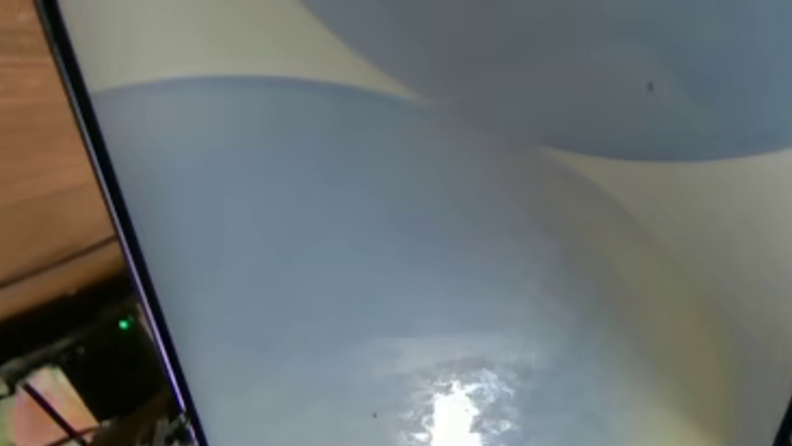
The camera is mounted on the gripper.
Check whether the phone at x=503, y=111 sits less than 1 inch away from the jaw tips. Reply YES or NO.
NO
